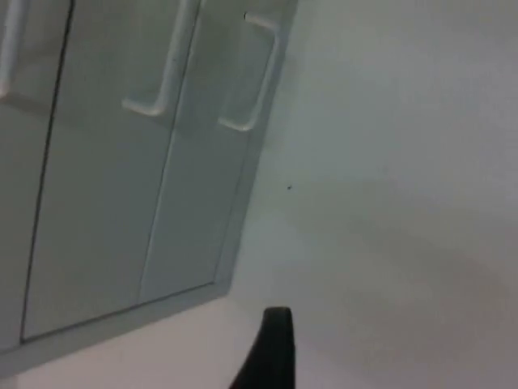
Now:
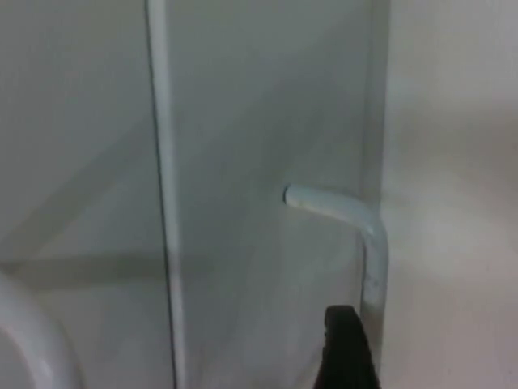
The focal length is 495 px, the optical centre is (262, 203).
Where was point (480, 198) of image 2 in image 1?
[337, 54]
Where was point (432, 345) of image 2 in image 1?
[300, 129]
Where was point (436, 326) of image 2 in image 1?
[304, 119]
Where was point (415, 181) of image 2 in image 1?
[312, 44]
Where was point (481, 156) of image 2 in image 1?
[342, 33]
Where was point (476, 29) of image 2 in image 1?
out of view
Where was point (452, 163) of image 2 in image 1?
[330, 36]
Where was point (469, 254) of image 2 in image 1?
[327, 81]
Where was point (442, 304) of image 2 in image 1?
[309, 107]
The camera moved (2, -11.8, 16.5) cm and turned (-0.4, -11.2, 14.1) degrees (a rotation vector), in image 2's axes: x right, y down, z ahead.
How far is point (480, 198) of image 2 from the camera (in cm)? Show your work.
In image 1: (337, 54)
Lens distortion: small
With the camera's turn undone = (337, 54) rotated by (0.4, 11.2, -14.1) degrees = (398, 17)
Shift in y = 17 - 198 = -181 px
Pixels from centre = 17 - 203 = -186 px
Depth = (focal length * move down - pixels from centre * move ahead) / shift = (495 * (-11.8) - (-186) * 16.5) / (-181) = (-5841 - (-3069)) / (-181) = -2772 / (-181) = 15.3 cm
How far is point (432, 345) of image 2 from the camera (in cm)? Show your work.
In image 1: (300, 129)
Lens distortion: small
With the camera's turn undone = (300, 129) rotated by (0.4, 11.2, -14.1) degrees = (379, 104)
Shift in y = 104 - 345 = -241 px
Pixels from centre = 104 - 203 = -99 px
Depth = (focal length * move down - pixels from centre * move ahead) / shift = (495 * (-11.8) - (-99) * 16.5) / (-241) = (-5841 - (-1633.5)) / (-241) = -4207.5 / (-241) = 17.5 cm
